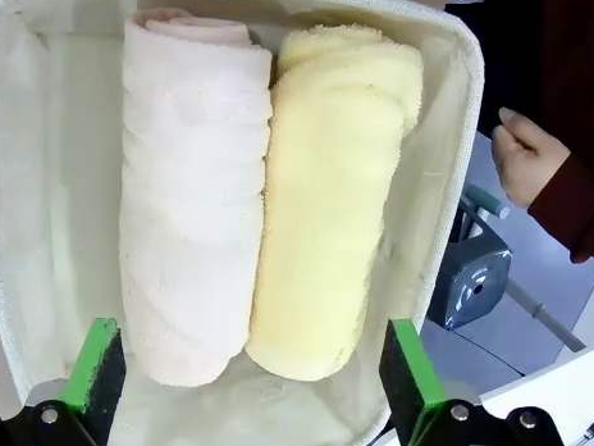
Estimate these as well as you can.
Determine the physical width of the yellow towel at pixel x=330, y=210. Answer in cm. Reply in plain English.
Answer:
About 6.4 centimetres, judging by the image.
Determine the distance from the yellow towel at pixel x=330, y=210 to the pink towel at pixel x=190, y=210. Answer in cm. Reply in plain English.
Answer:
Looks like 7.2 centimetres.
